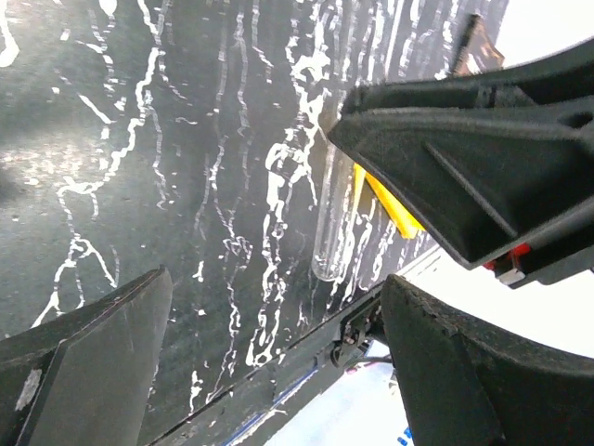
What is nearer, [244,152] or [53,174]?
[53,174]

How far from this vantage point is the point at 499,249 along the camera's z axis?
0.16 metres

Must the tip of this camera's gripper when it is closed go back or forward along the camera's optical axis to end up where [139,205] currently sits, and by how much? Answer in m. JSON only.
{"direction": "forward", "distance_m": 0.063}

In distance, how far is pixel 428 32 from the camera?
1.426ft

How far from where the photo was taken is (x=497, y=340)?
0.08 m

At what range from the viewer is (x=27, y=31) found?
146 millimetres

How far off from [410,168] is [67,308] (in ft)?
0.58

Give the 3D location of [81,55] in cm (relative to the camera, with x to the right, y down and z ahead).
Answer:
(-9.1, -7.0, 16.4)

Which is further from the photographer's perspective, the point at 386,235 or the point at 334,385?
the point at 334,385

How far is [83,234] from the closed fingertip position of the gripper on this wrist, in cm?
10.5

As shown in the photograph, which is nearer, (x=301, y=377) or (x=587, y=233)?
(x=587, y=233)

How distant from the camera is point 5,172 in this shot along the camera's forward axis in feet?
0.51

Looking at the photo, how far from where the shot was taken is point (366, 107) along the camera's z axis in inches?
6.71

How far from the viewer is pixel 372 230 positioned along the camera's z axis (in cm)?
49.6

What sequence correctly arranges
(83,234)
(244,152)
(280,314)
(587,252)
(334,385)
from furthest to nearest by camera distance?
(334,385), (280,314), (244,152), (83,234), (587,252)

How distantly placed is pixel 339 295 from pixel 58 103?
0.38 m

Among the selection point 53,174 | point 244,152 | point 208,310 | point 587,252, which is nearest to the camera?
point 587,252

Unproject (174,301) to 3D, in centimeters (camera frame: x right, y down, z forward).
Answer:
(-8.0, 5.1, 25.9)

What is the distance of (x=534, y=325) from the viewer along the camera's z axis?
2.472 ft

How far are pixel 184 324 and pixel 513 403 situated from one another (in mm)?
242

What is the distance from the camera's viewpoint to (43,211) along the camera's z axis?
0.17 meters

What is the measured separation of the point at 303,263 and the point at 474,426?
0.31 meters

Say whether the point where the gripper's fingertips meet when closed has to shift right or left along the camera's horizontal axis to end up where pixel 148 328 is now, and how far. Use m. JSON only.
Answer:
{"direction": "left", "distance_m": 0.036}

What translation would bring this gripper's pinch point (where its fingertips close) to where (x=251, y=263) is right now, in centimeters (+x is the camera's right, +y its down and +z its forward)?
(-2.7, 1.2, 16.4)

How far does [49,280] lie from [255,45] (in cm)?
17.3

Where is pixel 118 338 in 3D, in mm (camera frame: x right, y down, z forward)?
(-45, 29, 97)

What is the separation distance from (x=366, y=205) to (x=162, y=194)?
11.00 inches
